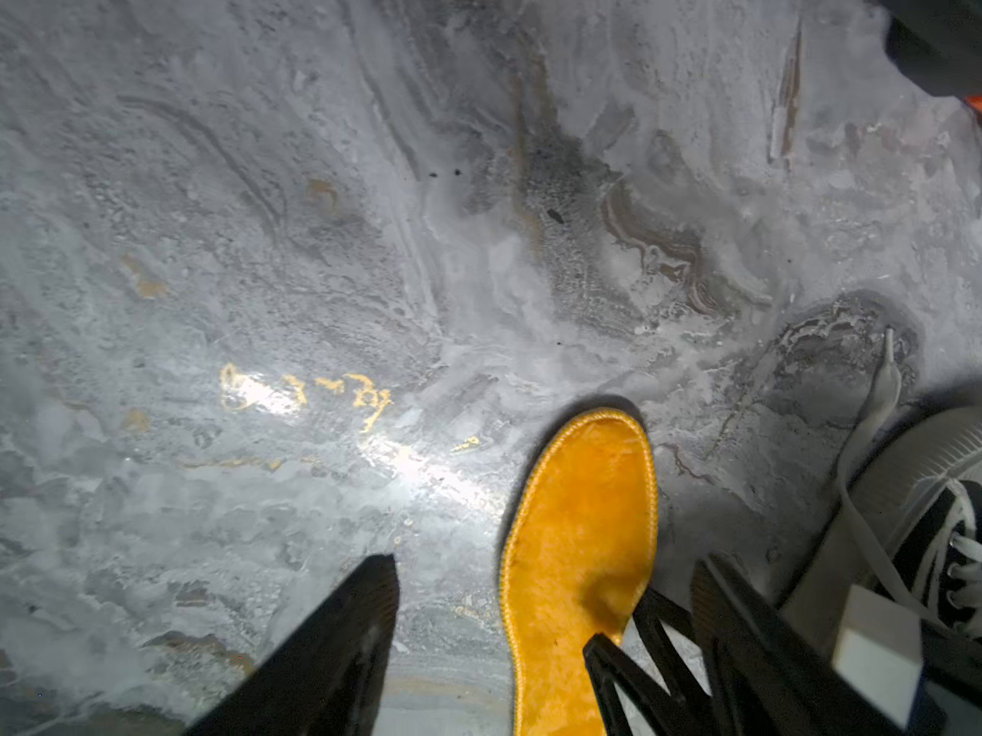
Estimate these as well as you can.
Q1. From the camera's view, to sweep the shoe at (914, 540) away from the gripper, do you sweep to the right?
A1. Yes.

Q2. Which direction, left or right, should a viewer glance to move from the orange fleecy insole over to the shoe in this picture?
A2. Right.

